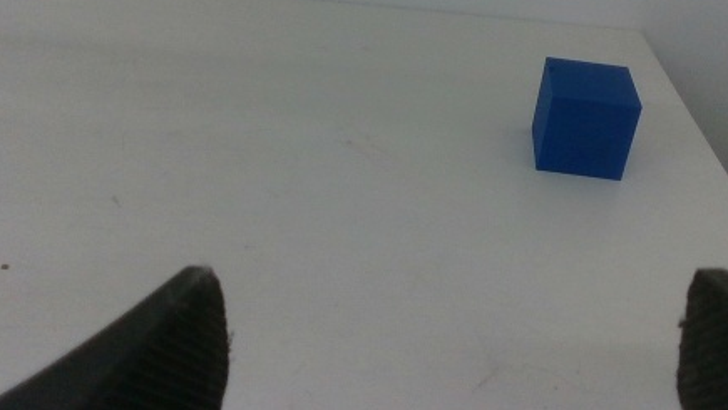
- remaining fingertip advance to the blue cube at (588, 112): 30 centimeters.
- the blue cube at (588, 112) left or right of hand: Right.
